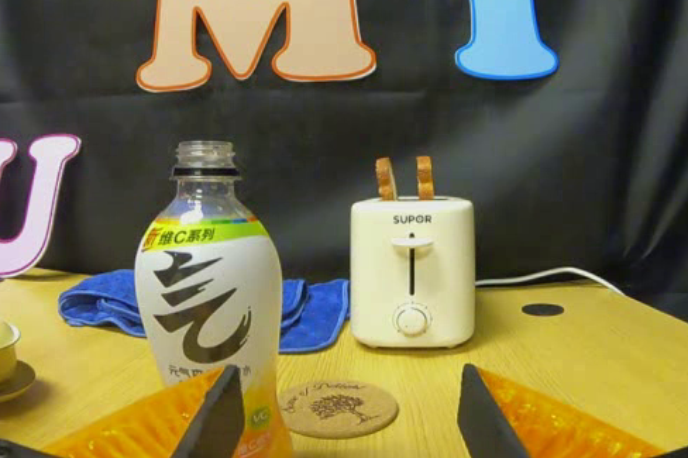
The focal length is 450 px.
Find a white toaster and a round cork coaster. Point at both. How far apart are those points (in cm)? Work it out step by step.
White toaster: at (412, 275), depth ≈ 45.6 cm
Round cork coaster: at (337, 409), depth ≈ 32.0 cm
Difference in the image plane ≈ 12.0 cm
Depth difference = 45.6 − 32.0 = 13.6 cm
Straight-line distance = √(difference in the image plane² + depth difference²) = √(12.0² + 13.6²) = 18.1 cm
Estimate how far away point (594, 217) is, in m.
0.749
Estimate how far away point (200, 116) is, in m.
0.743
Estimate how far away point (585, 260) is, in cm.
75.0
